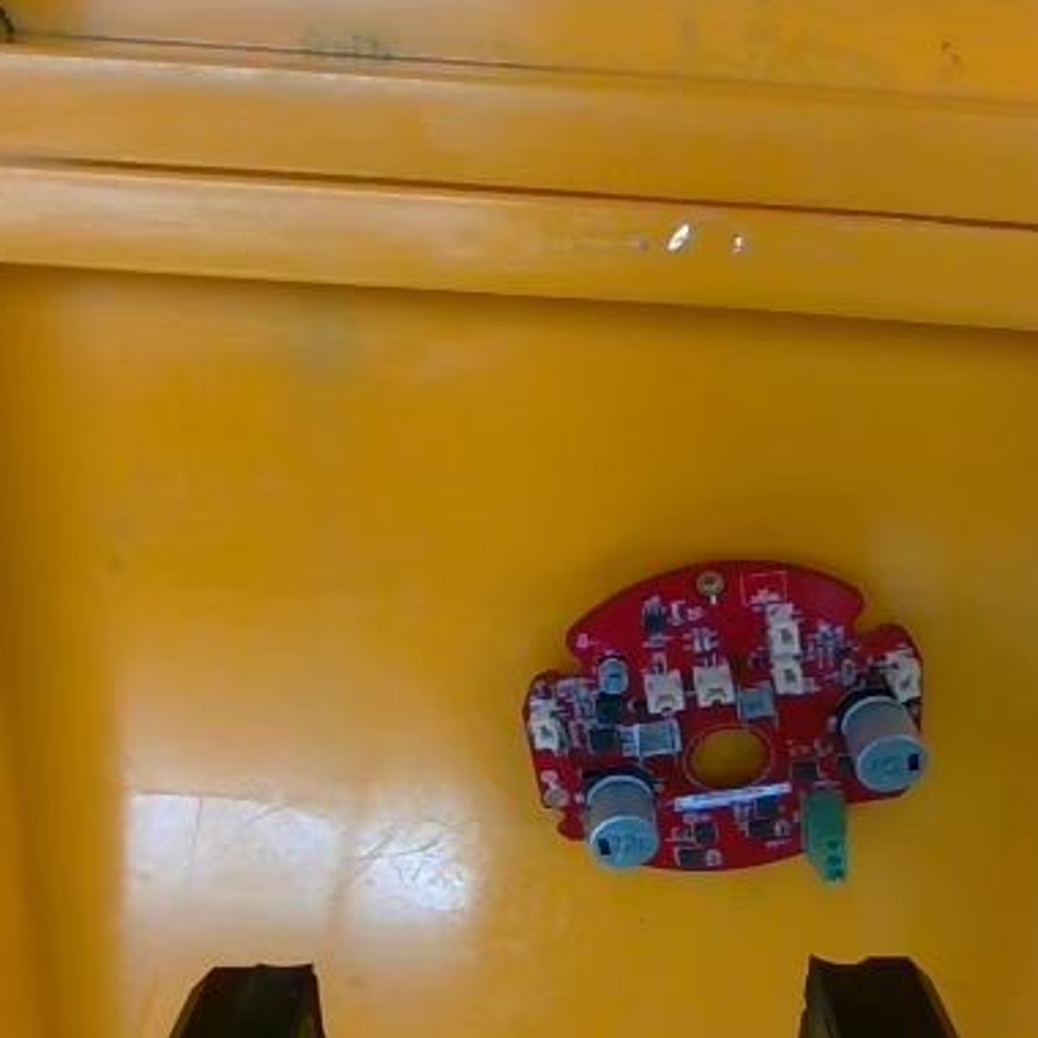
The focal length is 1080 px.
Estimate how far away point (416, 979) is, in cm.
28.6
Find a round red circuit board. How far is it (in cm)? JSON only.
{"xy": [722, 714], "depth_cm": 24.9}
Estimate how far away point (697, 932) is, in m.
0.281
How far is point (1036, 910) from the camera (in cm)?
28.1
